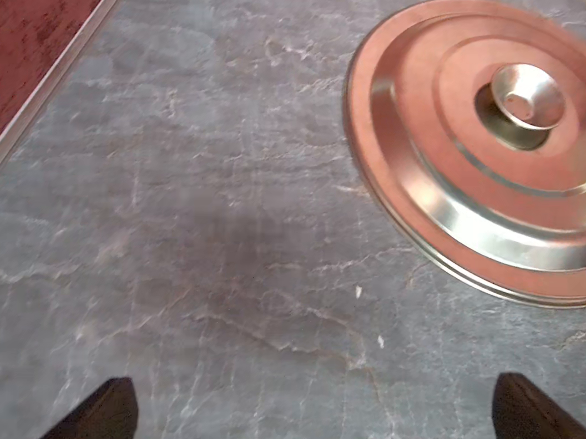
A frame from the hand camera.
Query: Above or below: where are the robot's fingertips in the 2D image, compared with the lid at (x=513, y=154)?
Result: Below.
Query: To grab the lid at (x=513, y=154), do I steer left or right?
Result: Right.
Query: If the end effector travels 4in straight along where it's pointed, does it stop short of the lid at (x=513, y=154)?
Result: Yes.
